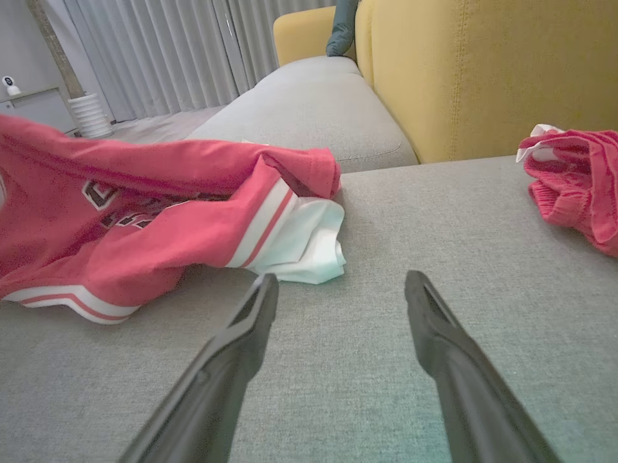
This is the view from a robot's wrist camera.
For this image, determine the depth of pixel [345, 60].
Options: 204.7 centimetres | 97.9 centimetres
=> 204.7 centimetres
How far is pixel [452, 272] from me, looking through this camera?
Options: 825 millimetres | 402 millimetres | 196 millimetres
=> 196 millimetres
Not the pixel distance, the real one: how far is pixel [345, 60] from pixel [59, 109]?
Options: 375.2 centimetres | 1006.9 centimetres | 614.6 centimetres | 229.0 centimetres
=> 229.0 centimetres
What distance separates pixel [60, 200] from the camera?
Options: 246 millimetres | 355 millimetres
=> 246 millimetres
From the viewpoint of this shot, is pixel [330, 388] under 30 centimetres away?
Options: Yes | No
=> Yes
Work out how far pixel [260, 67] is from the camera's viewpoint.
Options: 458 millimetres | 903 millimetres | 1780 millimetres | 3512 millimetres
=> 3512 millimetres
